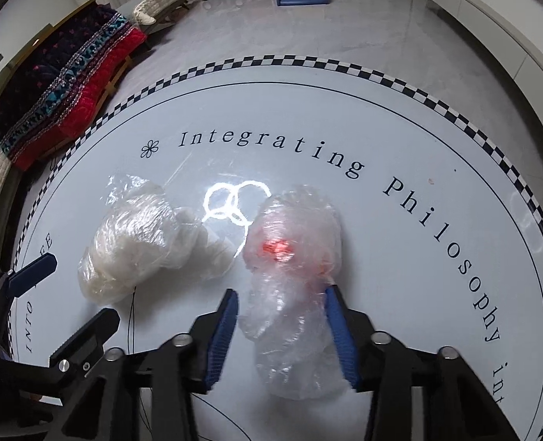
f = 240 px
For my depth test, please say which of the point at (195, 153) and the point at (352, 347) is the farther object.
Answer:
Looks like the point at (195, 153).
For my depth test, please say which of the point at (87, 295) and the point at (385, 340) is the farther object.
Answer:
Looks like the point at (87, 295).
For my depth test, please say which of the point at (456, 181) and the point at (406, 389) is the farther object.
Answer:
Looks like the point at (456, 181).
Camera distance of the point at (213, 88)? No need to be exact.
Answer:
Depth: 231 mm.
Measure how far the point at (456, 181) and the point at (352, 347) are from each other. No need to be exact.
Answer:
roughly 161 mm
